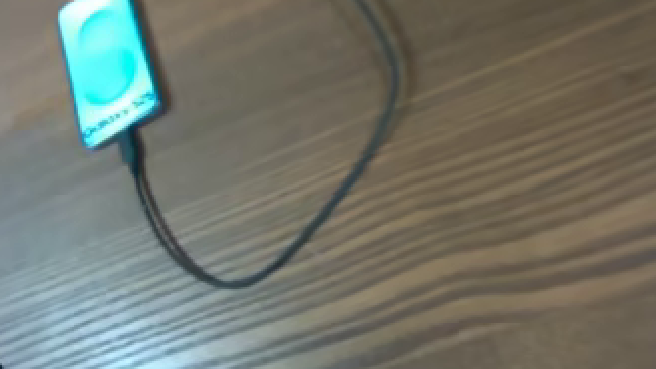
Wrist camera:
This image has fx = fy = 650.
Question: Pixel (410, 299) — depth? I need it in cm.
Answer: 36.1 centimeters.

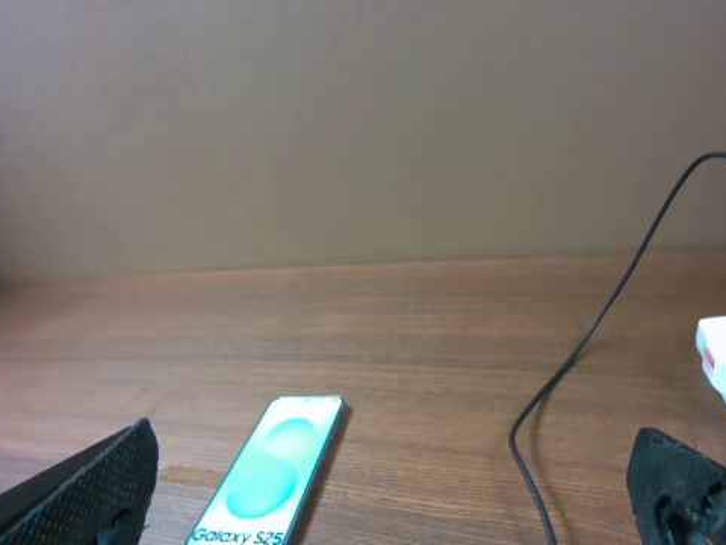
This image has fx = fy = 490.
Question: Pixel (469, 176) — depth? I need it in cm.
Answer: 59.0 centimeters.

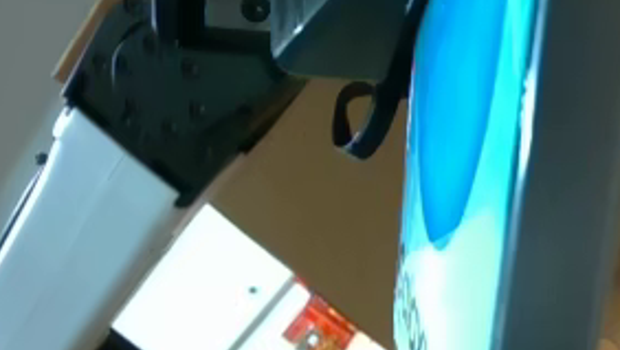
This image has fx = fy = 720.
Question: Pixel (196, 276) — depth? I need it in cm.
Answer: 271.0 centimeters.

